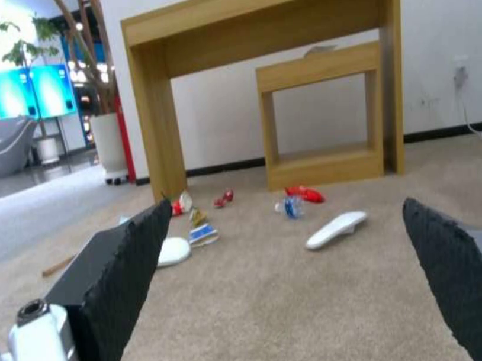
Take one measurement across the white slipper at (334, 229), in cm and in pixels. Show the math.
Physical span ≈ 21.9 cm
Edge pixels: (306, 243), (366, 214)
Apparent span = √((366 - 306)² + (243 - 214)²) = 67 px
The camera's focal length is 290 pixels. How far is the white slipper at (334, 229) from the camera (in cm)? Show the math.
Depth = focal length · physical span / apparent span = 290 · 21.9 / 67 = 94.8 cm
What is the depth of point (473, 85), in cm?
173.3
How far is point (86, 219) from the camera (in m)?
1.732
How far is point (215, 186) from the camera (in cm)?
184.9
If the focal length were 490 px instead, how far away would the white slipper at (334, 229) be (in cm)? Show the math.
Depth = focal length · physical span / apparent span = 490 · 21.9 / 67 = 160.2 cm
